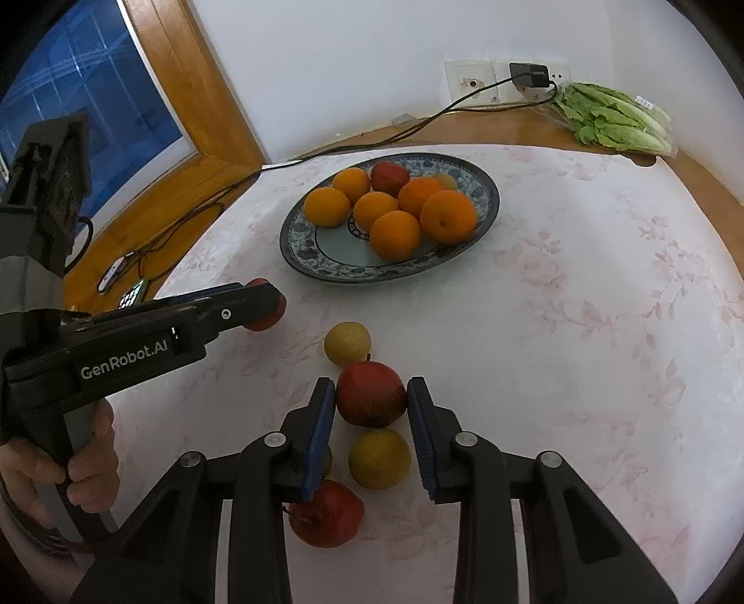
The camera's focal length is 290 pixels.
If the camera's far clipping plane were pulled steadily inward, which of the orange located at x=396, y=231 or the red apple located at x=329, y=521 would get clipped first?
the orange
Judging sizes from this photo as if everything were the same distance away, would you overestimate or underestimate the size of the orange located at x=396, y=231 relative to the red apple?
underestimate
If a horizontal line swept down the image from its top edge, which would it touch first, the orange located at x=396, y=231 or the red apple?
the orange
